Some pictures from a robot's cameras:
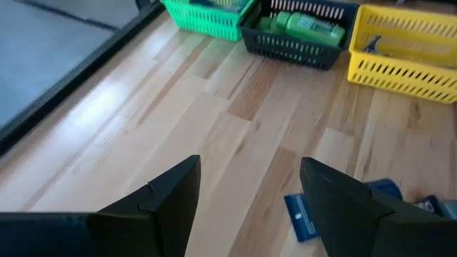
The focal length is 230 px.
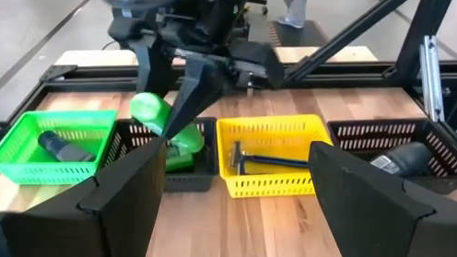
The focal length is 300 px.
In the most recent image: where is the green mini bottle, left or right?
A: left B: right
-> A
